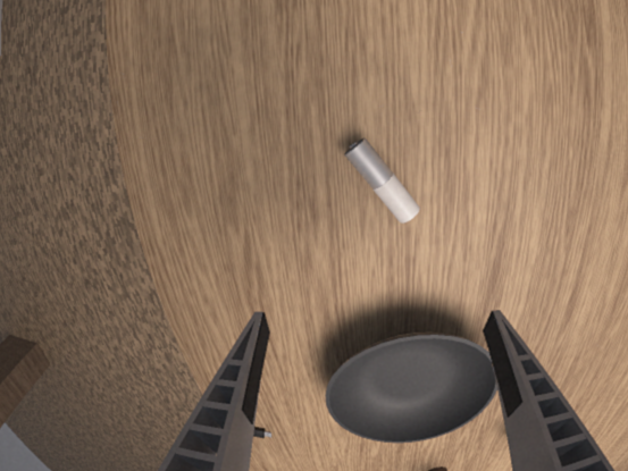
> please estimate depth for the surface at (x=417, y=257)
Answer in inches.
roughly 7.9 in
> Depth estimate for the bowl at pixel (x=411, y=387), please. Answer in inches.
roughly 9.6 in
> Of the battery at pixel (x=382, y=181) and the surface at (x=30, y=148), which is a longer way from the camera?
the surface at (x=30, y=148)
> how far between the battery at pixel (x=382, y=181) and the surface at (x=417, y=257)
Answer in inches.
roughly 2.3 in
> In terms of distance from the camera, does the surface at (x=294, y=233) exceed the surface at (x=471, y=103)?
yes
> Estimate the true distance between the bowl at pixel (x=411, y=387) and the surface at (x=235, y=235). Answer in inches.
roughly 7.1 in
